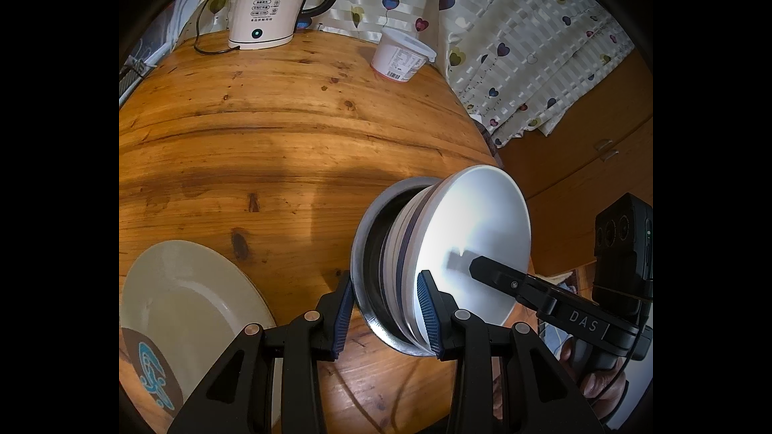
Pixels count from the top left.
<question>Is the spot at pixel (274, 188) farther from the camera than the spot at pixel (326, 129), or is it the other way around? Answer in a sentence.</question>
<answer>That's the spot at pixel (326, 129).</answer>
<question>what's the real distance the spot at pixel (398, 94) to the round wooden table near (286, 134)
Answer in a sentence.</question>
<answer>It comes to 22.8 cm.</answer>
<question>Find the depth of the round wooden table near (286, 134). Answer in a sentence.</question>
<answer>The round wooden table near (286, 134) sits about 18.8 cm away.</answer>
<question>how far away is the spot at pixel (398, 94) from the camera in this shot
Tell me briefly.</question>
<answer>Approximately 31.6 cm.</answer>
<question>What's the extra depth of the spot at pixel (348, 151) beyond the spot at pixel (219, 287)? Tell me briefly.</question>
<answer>12.2 cm, approximately.</answer>
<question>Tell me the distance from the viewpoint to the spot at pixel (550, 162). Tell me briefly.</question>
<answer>69.5 cm or so.</answer>
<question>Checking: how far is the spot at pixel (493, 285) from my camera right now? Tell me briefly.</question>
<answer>Maybe 13.0 cm.</answer>
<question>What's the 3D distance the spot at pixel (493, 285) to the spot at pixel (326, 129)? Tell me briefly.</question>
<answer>23.0 cm or so.</answer>
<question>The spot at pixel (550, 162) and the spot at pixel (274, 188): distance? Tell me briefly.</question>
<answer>Looks like 105.8 cm.</answer>
